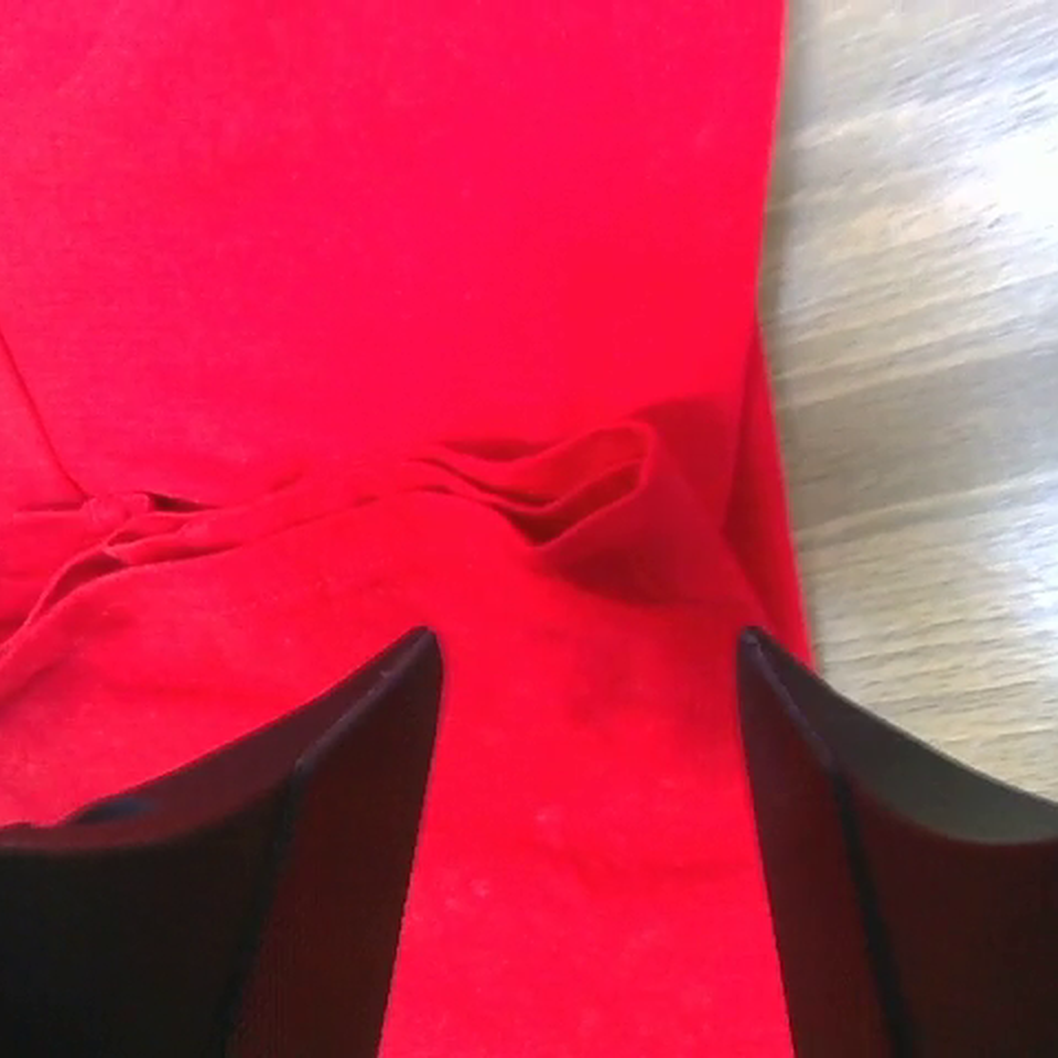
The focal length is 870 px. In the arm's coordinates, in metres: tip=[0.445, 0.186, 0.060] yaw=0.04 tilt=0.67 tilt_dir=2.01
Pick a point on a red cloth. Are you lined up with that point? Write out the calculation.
Red cloth: pixel (336, 336)
Going straight down, the gripper lands at: (630, 596)
Gap right in the picture ≈ -0.067 m
Gap up in the picture ≈ 0.052 m
Picture right, in the arm's axes = (cos(yaw), sin(yaw)) = (cos(0.04), sin(0.04)) = (0.999, 0.040)
Picture up, in the arm's axes = (-sin(yaw), cos(yaw)) = (-0.040, 0.999)
Move = gap right × picture right + gap up × picture up = -0.067 × (0.999, 0.040) + 0.052 × (-0.040, 0.999) = (-0.069, 0.049) m
Goal = tip + move = (0.445, 0.186) + (-0.069, 0.049) = (0.376, 0.235) m
Length of the move = √((-0.069)² + 0.049²) = 0.085 m
Lined up (within 0.02 m)? 0.085 ≥ 0.02, so no
